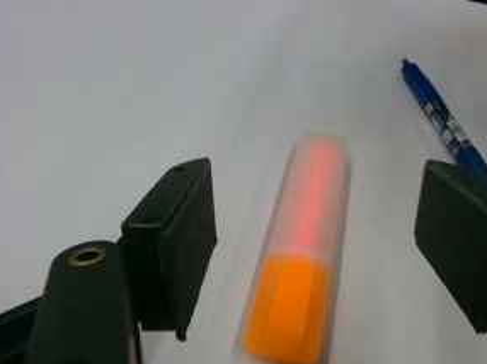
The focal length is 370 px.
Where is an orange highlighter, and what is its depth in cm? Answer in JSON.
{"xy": [283, 337], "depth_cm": 12.4}
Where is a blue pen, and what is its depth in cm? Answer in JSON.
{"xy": [465, 155], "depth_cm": 19.8}
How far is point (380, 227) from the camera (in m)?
0.174
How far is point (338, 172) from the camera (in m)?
0.179
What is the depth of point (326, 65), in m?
0.263
